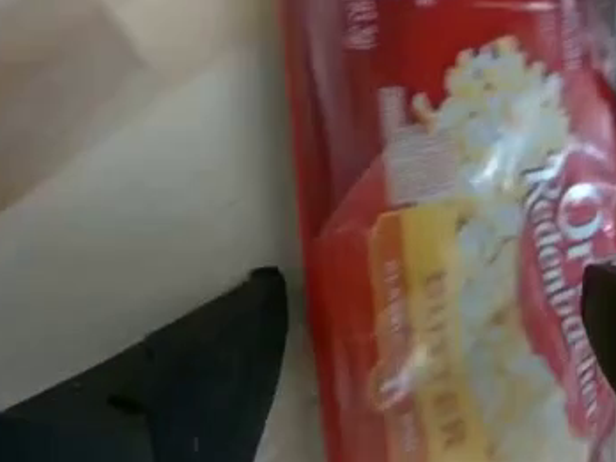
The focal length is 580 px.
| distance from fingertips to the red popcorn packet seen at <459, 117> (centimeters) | 3.4 |
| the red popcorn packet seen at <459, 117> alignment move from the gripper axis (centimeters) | 0.5 to the right, 3.3 up |
